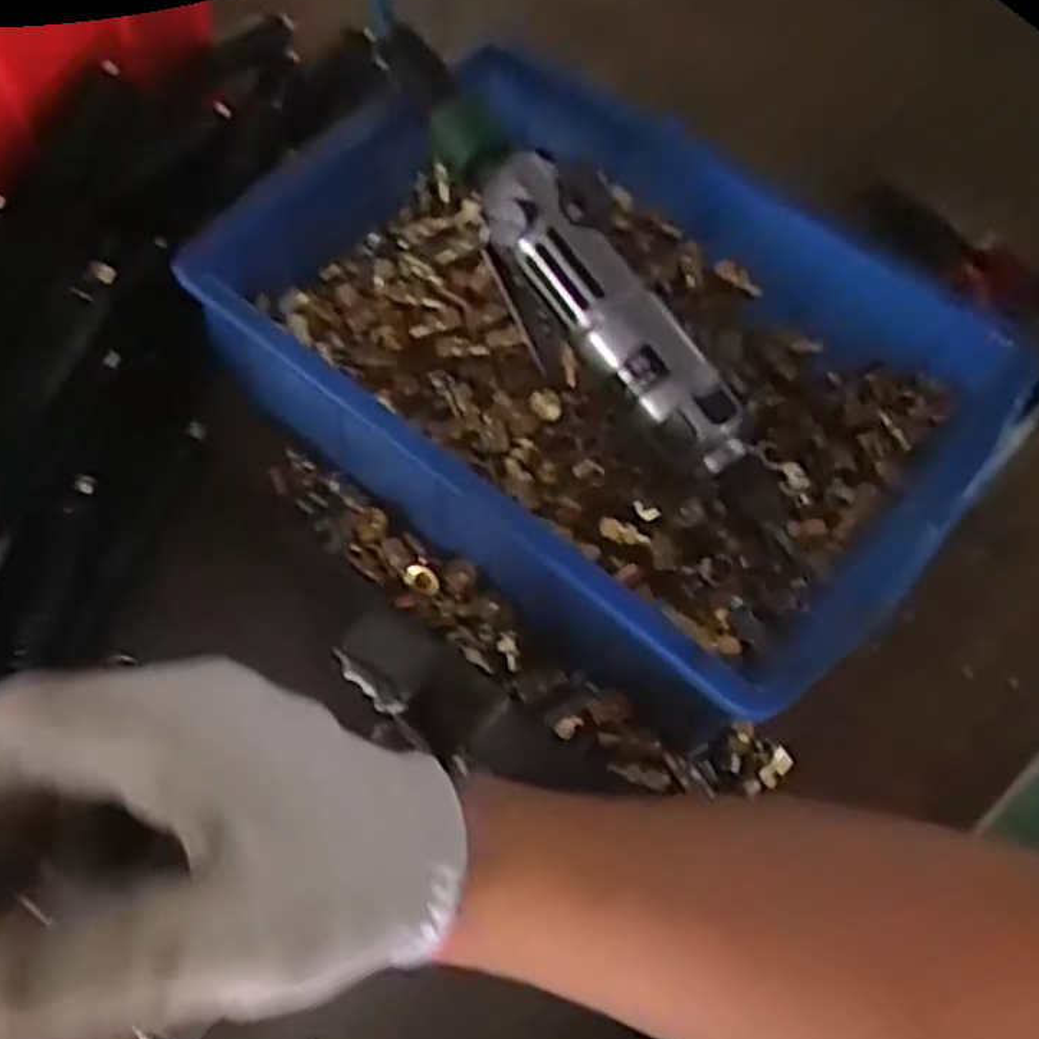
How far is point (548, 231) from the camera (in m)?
0.365
